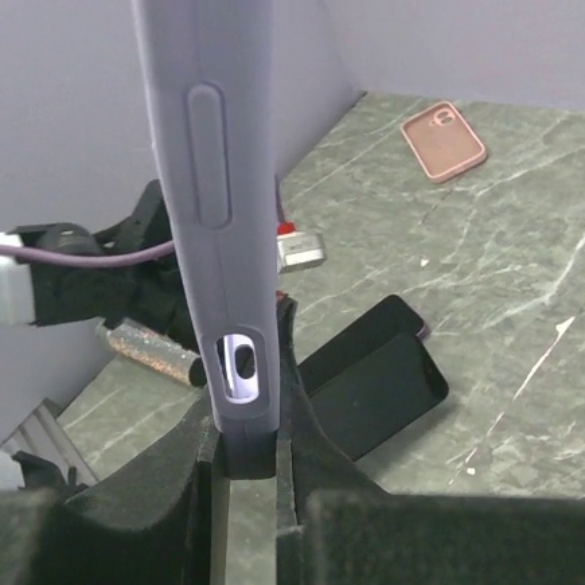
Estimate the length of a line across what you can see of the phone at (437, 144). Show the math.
True span: about 7.7 cm
Endpoints: (417, 156), (469, 126)
Apparent span = sqrt((469 - 417)^2 + (156 - 126)^2) = 60 px
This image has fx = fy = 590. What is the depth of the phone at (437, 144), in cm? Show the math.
Depth = focal length * true span / apparent span = 590 * 7.7 / 60 = 75.7 cm
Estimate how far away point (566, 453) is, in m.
0.467
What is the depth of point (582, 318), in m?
0.531
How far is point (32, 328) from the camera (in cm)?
79.5
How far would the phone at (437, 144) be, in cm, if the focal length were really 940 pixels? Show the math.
Depth = focal length * true span / apparent span = 940 * 7.7 / 60 = 120.6 cm
